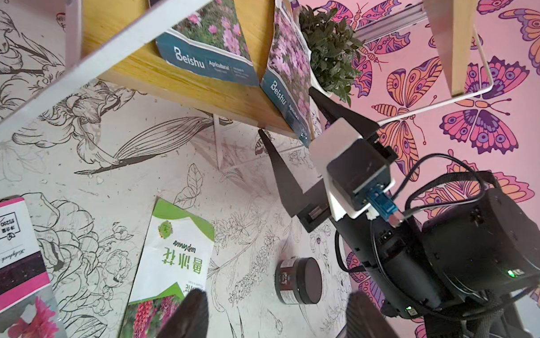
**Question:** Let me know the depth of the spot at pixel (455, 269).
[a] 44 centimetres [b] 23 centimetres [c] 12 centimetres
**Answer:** b

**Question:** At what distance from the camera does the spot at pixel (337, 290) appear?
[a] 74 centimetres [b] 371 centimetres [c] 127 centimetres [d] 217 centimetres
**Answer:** a

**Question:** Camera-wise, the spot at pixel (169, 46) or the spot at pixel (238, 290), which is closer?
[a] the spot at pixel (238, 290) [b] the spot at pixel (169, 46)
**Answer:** b

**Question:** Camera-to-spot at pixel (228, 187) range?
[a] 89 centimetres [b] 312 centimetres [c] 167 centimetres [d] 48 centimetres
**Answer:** d

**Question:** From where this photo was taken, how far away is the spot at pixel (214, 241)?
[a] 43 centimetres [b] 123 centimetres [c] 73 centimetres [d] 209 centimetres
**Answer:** a

